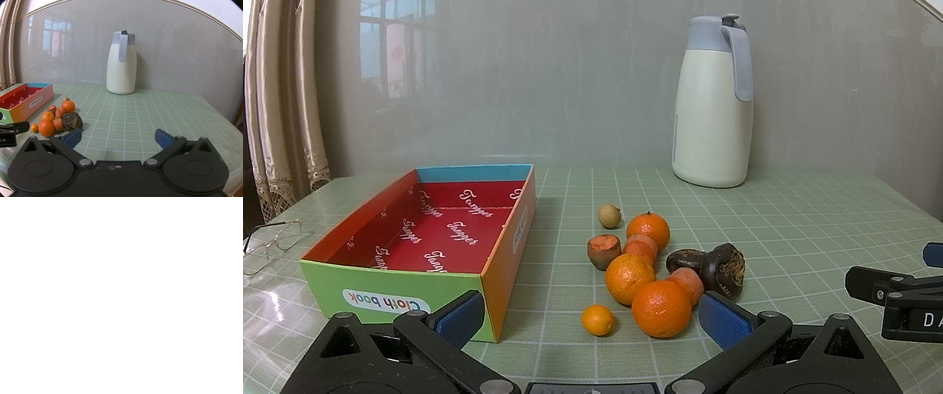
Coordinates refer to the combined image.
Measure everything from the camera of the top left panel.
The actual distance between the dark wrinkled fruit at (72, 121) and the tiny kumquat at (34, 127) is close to 108 mm.
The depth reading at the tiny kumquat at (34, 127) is 218 mm.
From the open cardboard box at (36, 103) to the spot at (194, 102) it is 677 mm.
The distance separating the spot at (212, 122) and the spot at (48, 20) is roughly 1010 mm.
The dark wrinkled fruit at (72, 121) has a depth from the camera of 236 mm.
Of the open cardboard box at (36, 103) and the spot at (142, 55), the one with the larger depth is the spot at (142, 55).
